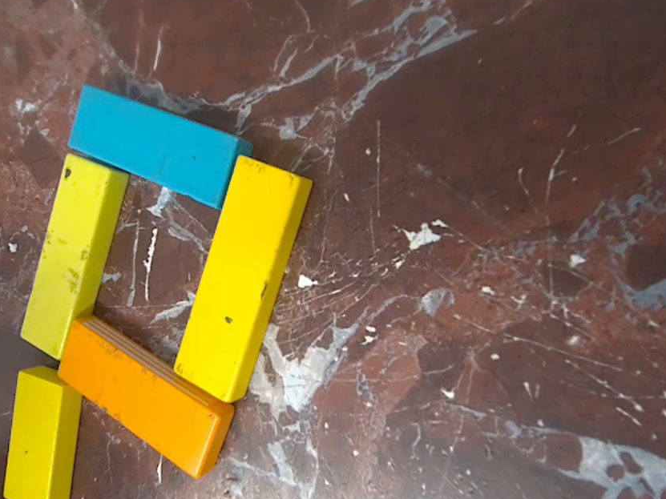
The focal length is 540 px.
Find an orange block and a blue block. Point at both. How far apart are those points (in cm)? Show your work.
Orange block: pixel (109, 368), depth: about 24.6 cm
Blue block: pixel (136, 137), depth: about 24.3 cm
Offset in the image plane: about 9.8 cm
Depth offset = 24.6 - 24.3 = 0.3 cm
Straight-line distance = sqrt(offset in the image plane^2 + depth offset^2) = sqrt(9.8^2 + 0.3^2) = 9.8 cm
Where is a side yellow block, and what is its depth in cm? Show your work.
Position in the image: (45, 424)
Edge pixels: (11, 437), (75, 445)
Span in the image = sqrt((75 - 11)^2 + (445 - 437)^2) = 64 px
True span: about 3.3 cm
Distance from the camera = focal length * true span / span in the image = 540 * 3.3 / 64 = 27.8 cm
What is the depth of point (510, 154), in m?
0.193
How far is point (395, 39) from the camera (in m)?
0.211
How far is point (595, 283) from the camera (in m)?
0.181
